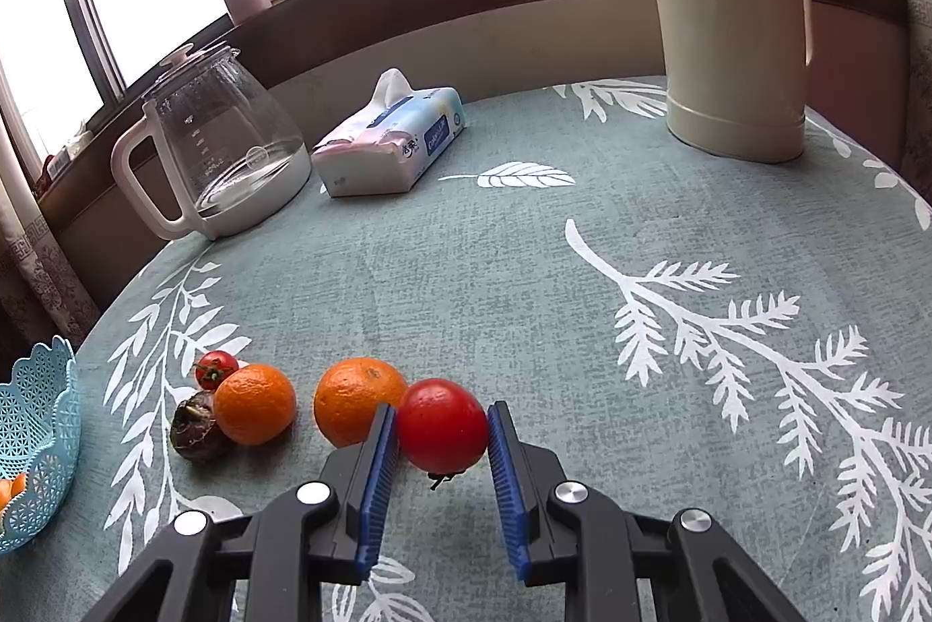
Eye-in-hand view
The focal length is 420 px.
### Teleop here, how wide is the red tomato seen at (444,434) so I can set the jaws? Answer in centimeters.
2.7 cm

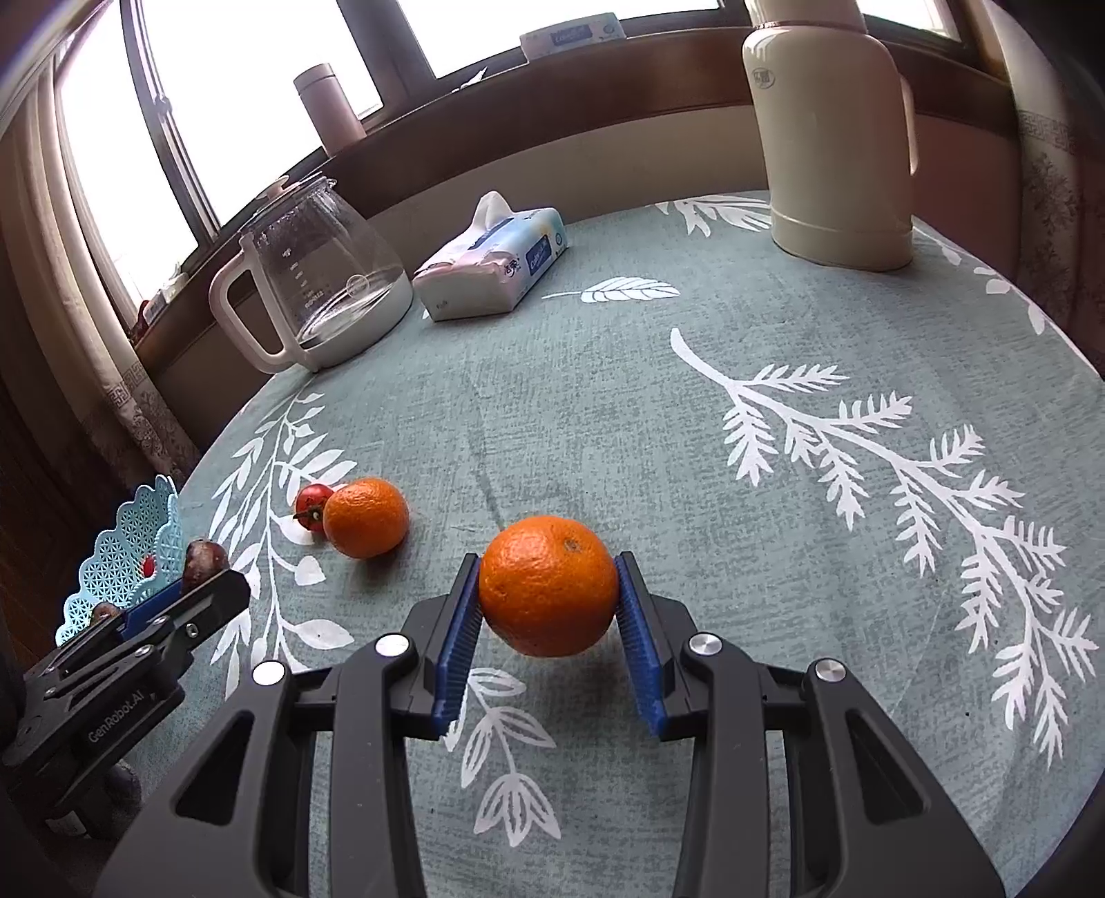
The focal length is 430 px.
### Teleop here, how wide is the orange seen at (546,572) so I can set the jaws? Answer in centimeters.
3.5 cm

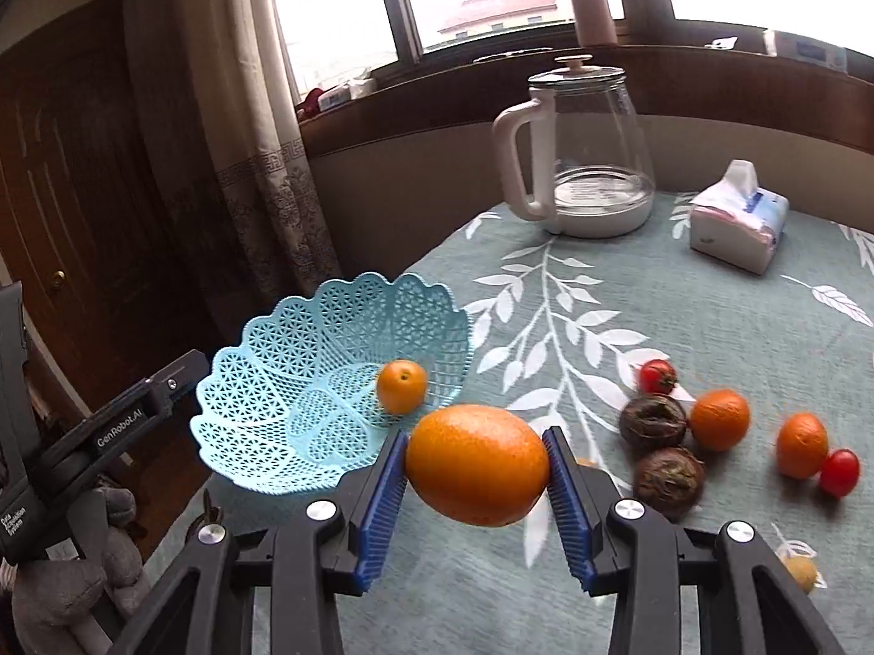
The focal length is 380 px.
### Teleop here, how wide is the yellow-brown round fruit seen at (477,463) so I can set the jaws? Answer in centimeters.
4.1 cm

